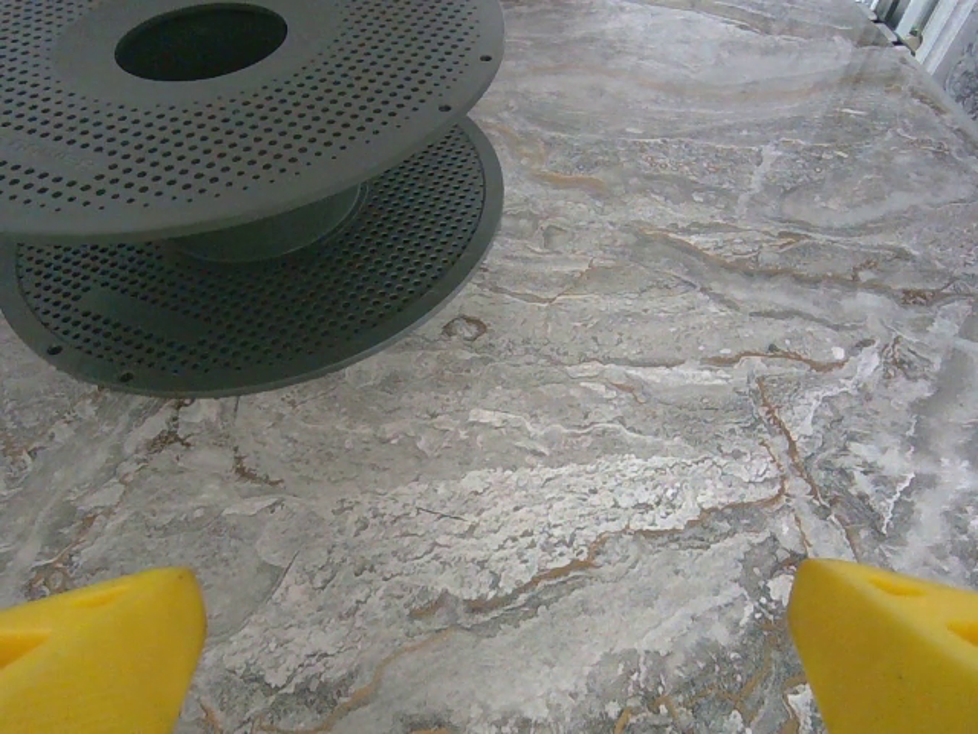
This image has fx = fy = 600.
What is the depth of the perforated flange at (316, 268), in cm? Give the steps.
True size ≈ 17.0 cm
Endpoints: (30, 346), (499, 219)
Apparent size = √((499 - 30)² + (346 - 219)²) = 486 px
Distance = focal length · true size / apparent size = 600 · 17.0 / 486 = 21.0 cm
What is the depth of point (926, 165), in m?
0.258
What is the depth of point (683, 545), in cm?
15.8
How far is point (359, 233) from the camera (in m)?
0.229
